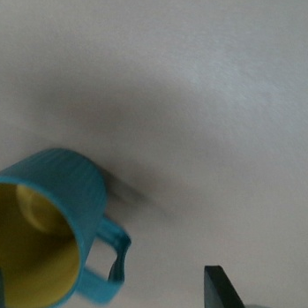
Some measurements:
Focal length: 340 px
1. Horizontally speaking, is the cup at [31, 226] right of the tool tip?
no
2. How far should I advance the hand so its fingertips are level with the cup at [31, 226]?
11.2 centimeters
